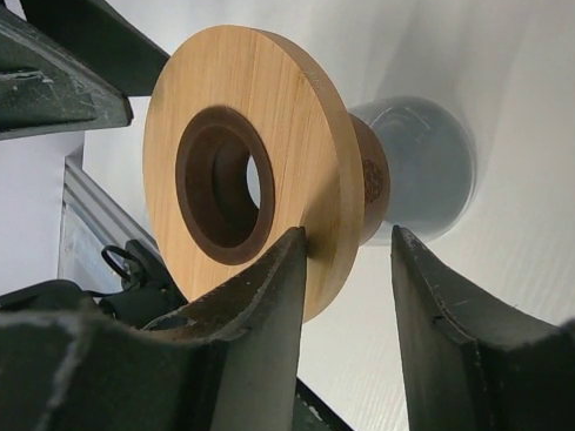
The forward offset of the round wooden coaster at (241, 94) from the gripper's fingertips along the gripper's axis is 4.7 cm.
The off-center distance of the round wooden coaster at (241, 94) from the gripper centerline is 3.8 cm left.
